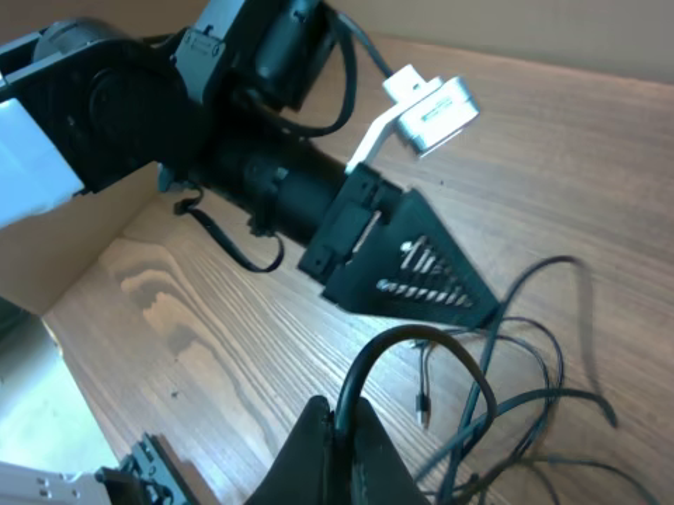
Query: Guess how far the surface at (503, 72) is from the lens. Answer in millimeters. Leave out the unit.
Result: 676
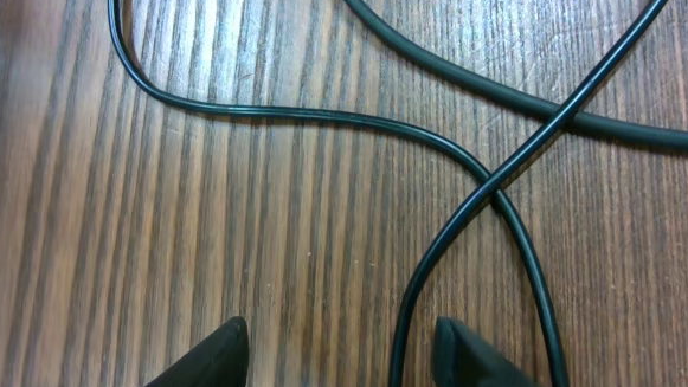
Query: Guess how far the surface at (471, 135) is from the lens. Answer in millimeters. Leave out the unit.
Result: 104
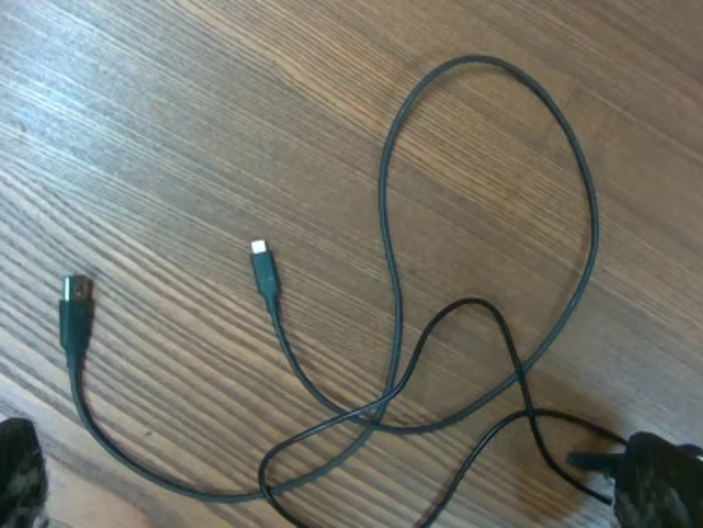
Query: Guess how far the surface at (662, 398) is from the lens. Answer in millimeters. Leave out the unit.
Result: 393
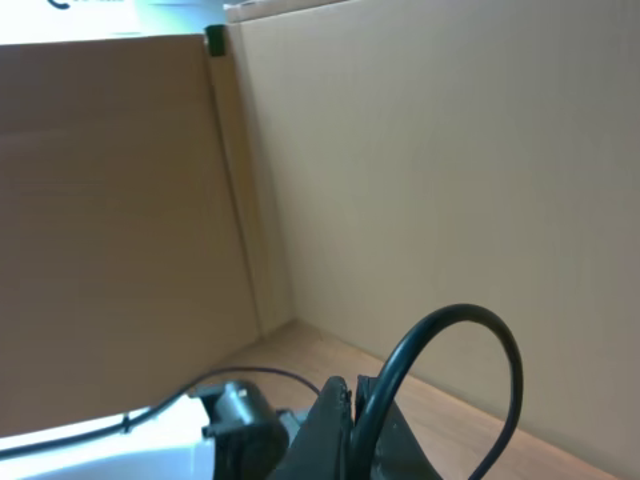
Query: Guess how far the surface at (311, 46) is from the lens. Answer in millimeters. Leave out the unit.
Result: 836
